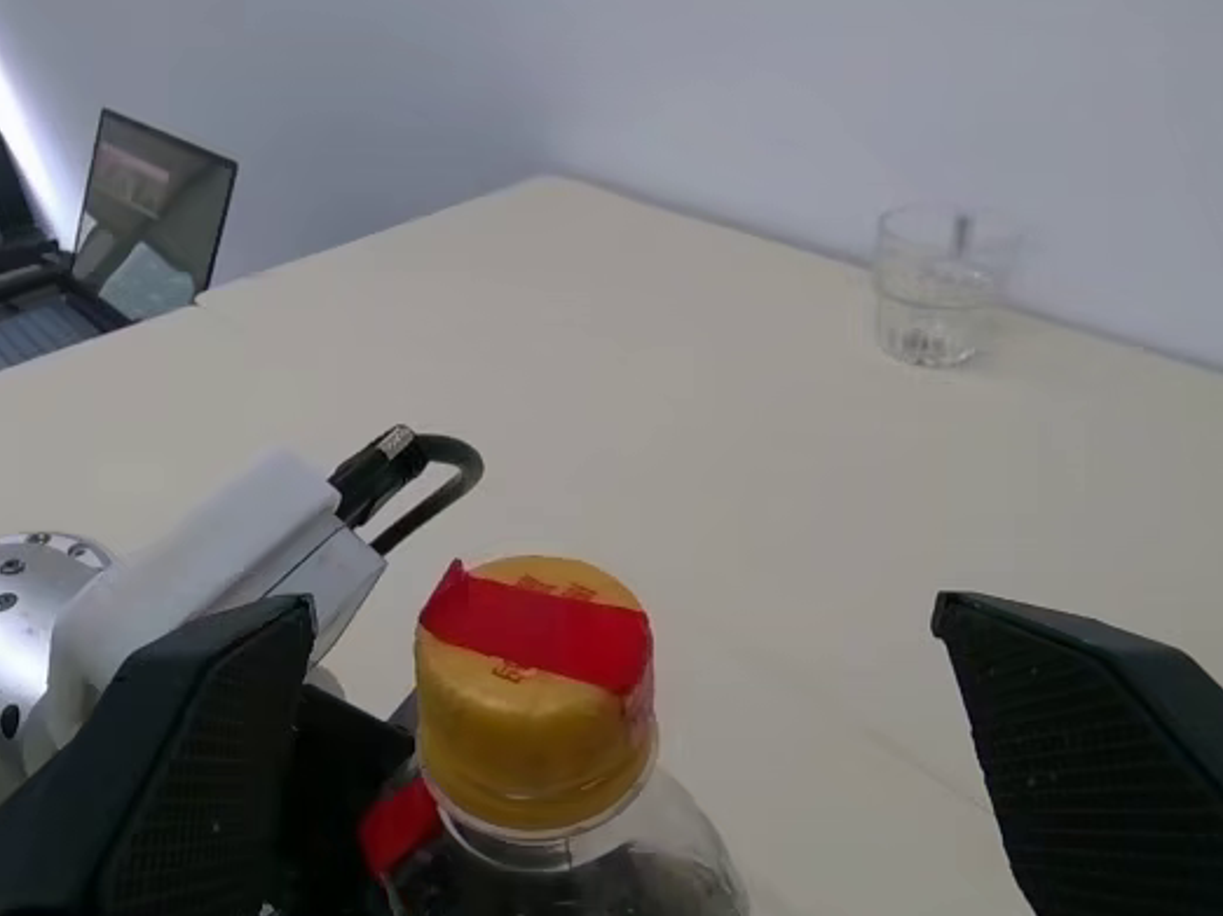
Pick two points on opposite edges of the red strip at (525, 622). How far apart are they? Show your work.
Physical span ≈ 2.8 cm
Endpoints: (431, 595), (650, 658)
Apparent span = √((650 - 431)² + (658 - 595)²) = 228 px
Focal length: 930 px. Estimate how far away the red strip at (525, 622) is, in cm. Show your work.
Depth = focal length · physical span / apparent span = 930 · 2.8 / 228 = 11.4 cm
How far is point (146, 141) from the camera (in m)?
1.001
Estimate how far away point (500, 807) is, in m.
0.107
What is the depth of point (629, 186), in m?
0.890
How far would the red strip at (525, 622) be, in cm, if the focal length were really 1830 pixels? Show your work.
Depth = focal length · physical span / apparent span = 1830 · 2.8 / 228 = 22.5 cm
